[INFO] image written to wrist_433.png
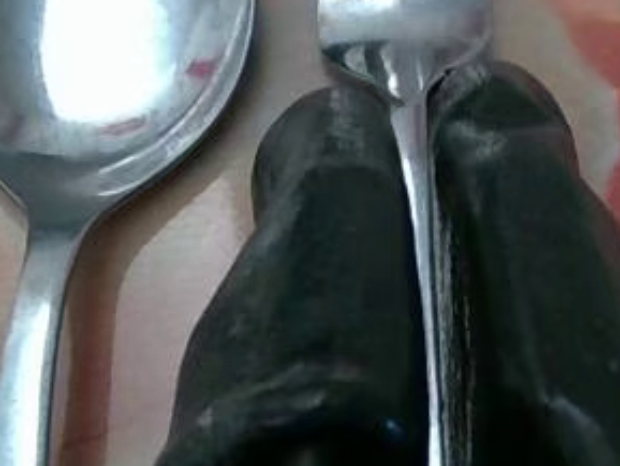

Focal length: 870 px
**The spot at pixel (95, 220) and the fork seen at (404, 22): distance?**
The straight-line distance between the spot at pixel (95, 220) and the fork seen at (404, 22) is 5.3 cm.

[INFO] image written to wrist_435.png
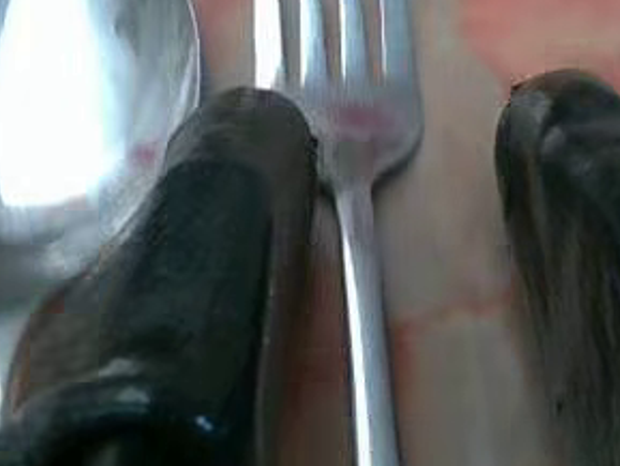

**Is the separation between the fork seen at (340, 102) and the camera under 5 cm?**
No.

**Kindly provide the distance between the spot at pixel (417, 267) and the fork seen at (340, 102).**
The distance of the spot at pixel (417, 267) from the fork seen at (340, 102) is about 2.8 cm.

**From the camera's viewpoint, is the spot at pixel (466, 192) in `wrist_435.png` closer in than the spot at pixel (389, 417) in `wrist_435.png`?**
No.

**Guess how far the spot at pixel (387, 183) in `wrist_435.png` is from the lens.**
The distance from the camera to the spot at pixel (387, 183) in `wrist_435.png` is 11.7 cm.

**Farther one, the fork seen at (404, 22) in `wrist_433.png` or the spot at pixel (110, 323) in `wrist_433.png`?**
As for the fork seen at (404, 22) in `wrist_433.png` and the spot at pixel (110, 323) in `wrist_433.png`, the farther away is the fork seen at (404, 22) in `wrist_433.png`.

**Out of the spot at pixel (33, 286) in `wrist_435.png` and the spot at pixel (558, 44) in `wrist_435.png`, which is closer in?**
Checking the spot at pixel (33, 286) in `wrist_435.png` against the spot at pixel (558, 44) in `wrist_435.png`, the one with less depth is the spot at pixel (33, 286) in `wrist_435.png`.

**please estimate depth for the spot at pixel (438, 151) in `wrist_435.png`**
The z-distance from the camera to the spot at pixel (438, 151) in `wrist_435.png` is 12.0 cm.

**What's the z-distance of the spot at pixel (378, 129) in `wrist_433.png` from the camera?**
Judging by eye, the spot at pixel (378, 129) in `wrist_433.png` is 10.3 cm from the camera.

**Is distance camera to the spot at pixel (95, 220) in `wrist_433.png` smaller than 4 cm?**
No.

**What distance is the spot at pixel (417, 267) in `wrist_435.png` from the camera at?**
From where the picture was taken, the spot at pixel (417, 267) in `wrist_435.png` is about 10.8 cm away.

